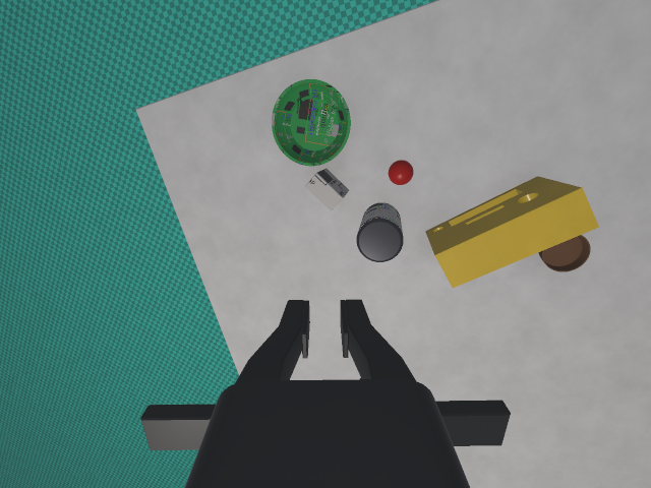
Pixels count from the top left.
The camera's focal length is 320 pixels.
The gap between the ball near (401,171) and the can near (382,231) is 37 millimeters.
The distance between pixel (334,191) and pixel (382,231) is 98 millimeters.
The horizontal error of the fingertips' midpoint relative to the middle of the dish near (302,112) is 145 millimeters.
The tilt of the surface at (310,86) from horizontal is 58°.
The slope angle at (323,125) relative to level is 0°.
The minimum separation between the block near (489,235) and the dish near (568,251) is 38 millimeters.
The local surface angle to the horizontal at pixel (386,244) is 0°.
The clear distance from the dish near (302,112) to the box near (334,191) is 8 millimeters.
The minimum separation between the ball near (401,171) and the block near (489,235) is 92 millimeters.
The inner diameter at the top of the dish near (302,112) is 120 millimeters.
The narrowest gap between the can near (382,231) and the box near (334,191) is 45 millimeters.
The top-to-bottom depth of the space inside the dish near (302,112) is 29 millimeters.
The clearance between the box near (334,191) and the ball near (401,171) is 71 millimeters.
